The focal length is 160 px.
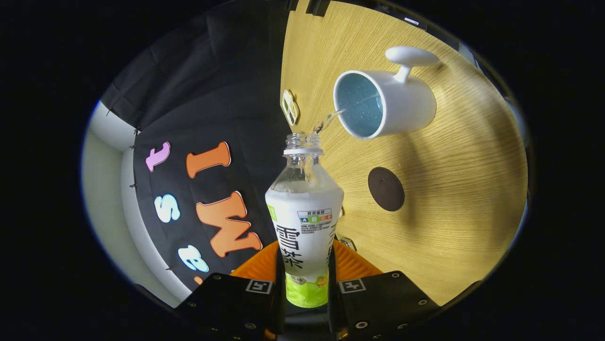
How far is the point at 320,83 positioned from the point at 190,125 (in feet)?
3.03

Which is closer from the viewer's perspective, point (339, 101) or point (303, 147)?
point (303, 147)

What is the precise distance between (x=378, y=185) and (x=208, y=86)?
1.29 m

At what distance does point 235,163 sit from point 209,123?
1.264 feet

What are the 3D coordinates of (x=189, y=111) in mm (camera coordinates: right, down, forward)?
(-847, -515, 850)

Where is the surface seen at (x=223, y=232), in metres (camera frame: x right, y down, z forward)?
(-0.400, 0.352, 0.652)

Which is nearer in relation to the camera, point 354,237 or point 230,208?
point 354,237

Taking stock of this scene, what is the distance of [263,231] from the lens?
2.203 ft

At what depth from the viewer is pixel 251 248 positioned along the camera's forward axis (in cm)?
64.2

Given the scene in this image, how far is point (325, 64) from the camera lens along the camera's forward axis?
0.986 ft

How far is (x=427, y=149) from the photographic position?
16.4 cm

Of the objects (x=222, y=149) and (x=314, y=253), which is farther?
(x=222, y=149)

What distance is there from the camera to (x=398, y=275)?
58 millimetres

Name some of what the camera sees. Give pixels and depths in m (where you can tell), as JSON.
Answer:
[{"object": "wooden desk", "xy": [454, 199]}, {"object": "cup", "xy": [385, 105], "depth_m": 0.097}, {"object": "dark round coaster", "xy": [386, 189], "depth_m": 0.287}]

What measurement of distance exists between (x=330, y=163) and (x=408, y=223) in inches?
12.75

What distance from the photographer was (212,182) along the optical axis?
72.0 cm

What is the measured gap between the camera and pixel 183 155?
0.75 m

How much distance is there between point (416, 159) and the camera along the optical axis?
0.630 feet
